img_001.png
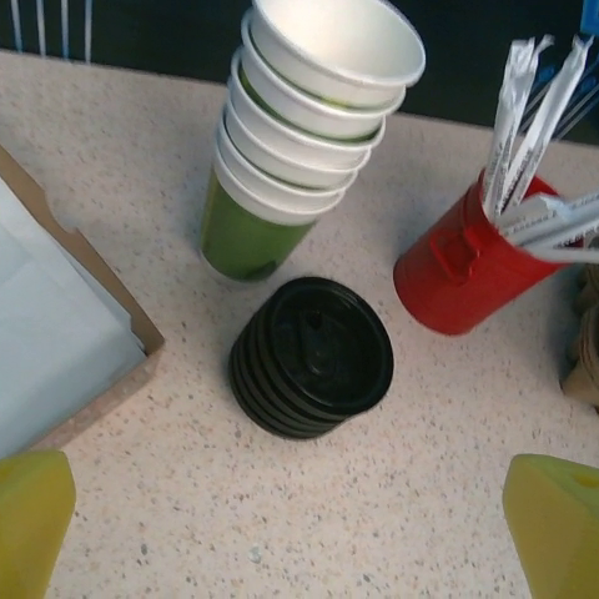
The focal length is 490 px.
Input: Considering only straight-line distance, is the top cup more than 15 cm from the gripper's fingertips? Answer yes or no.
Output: yes
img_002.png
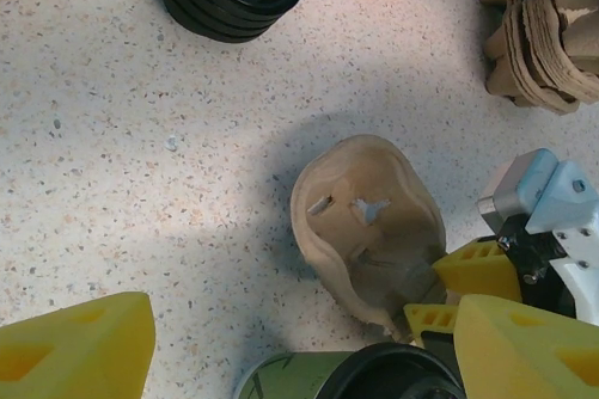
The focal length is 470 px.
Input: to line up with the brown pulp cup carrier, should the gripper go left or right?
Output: right
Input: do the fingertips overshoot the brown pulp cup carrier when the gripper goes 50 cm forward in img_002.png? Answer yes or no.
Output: yes
